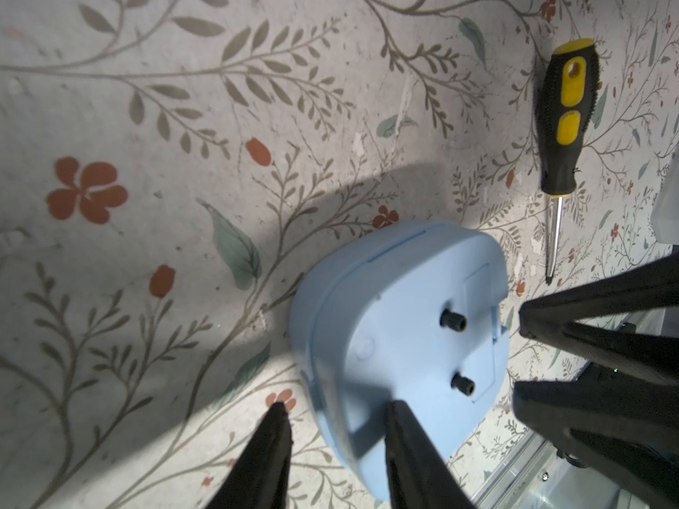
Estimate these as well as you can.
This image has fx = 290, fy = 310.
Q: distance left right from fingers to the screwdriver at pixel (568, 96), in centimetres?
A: right: 13.0 cm
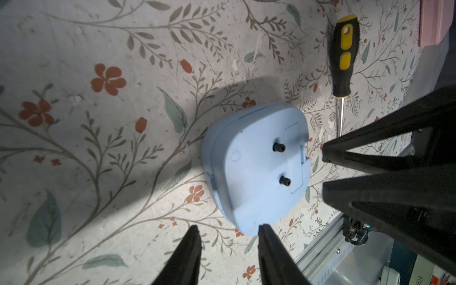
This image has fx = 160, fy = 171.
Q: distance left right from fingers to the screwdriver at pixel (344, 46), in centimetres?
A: right: 12.8 cm
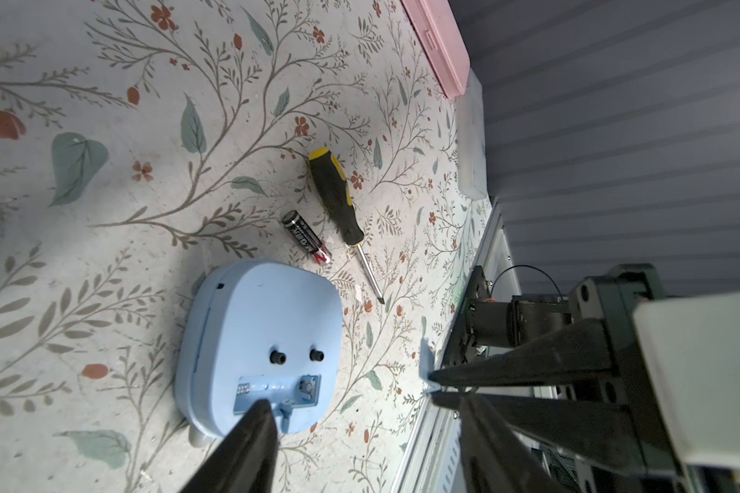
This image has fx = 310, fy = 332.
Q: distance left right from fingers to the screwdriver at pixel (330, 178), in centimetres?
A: left: 2.7 cm
